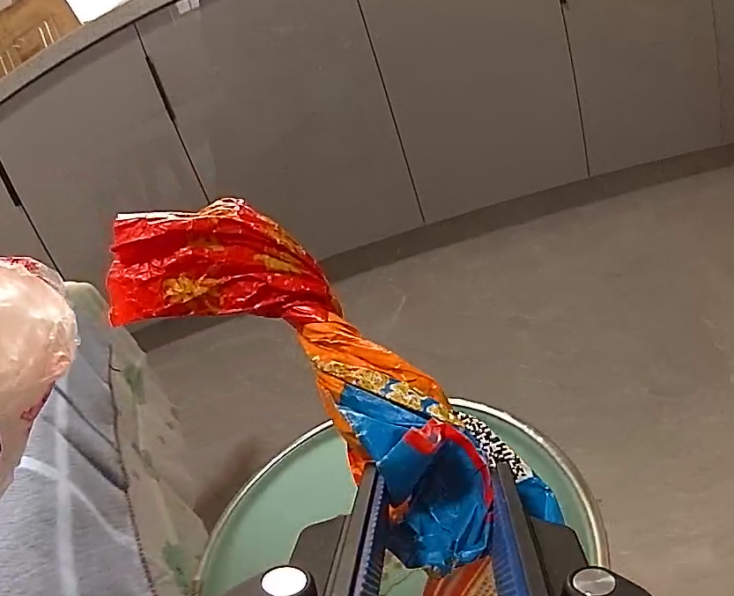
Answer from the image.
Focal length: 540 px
### how far away is the point at (318, 145) from the camera in this shot
About 1096 millimeters from the camera.

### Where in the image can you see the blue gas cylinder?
I can't tell, because I don't see any blue gas cylinder.

### At which pixel can you see the twisted red-orange-blue wrapper, and how far away, in millimeters?
(289, 288), 155 millimeters

### distance from camera to the point at (336, 163)?
1118 millimeters, roughly.

